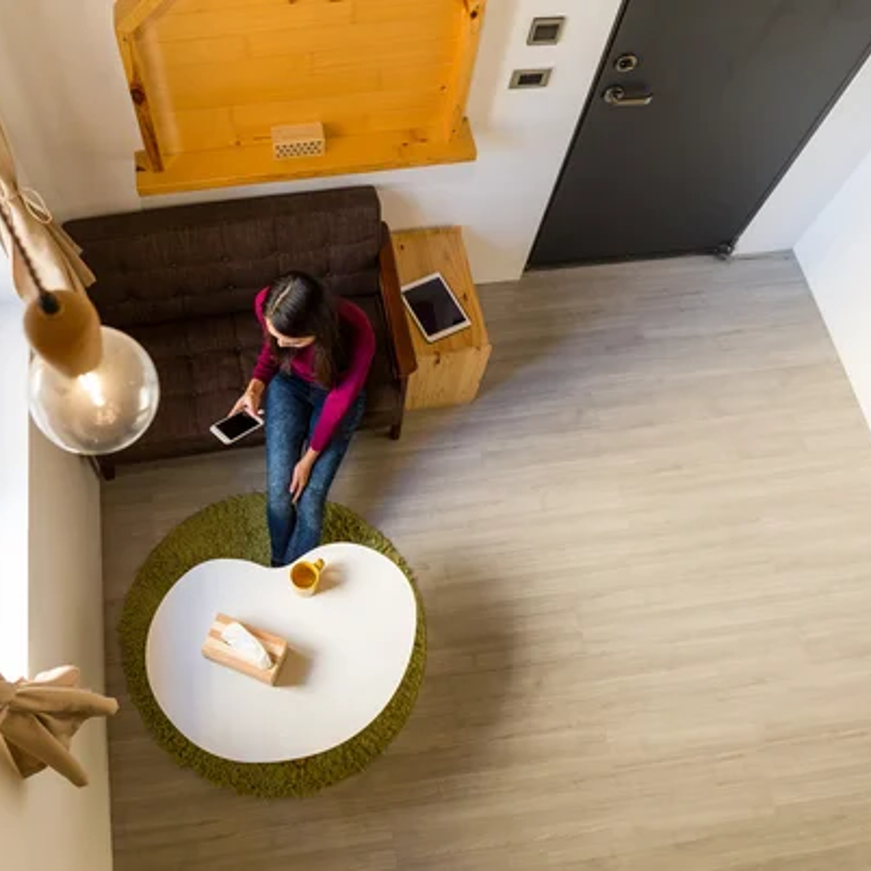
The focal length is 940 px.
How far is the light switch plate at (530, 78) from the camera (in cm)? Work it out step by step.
Opposite edges: (509, 79), (550, 78)
True size ≈ 13.7 cm
Size in pixels = √((550 - 509)² + (79 - 78)²) = 41 px
Distance = focal length · true size / size in pixels = 940 · 13.7 / 41 = 314.1 cm
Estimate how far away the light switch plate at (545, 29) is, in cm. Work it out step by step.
Opposite edges: (528, 30), (562, 30)
True size ≈ 10.8 cm
Size in pixels = 562 - 528 = 34 px
Distance = focal length · true size / size in pixels = 940 · 10.8 / 34 = 298.6 cm
